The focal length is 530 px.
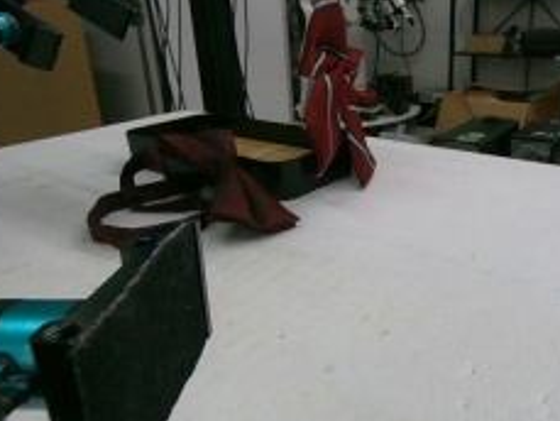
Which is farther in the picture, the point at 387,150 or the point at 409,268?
the point at 387,150

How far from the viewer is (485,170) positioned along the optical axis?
1.391ft

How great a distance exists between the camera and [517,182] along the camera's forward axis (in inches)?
15.31

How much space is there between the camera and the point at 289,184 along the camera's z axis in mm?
389

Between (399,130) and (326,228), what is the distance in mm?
2797

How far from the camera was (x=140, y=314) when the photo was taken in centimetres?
7.9

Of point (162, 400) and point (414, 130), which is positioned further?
point (414, 130)

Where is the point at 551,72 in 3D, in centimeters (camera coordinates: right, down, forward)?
(151.4, -77.9, 279.7)

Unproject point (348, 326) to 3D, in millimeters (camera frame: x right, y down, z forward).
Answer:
(31, 52, 235)

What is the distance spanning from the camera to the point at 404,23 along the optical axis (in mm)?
3149

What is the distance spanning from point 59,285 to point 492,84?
10.635ft

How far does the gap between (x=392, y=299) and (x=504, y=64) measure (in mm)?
3177

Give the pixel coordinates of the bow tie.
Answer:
(213, 184)

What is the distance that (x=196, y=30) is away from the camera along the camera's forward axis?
4.709 feet

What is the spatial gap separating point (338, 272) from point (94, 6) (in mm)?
238

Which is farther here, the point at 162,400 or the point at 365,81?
the point at 365,81

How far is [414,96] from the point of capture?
327.6 centimetres

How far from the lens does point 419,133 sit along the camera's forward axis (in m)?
3.052
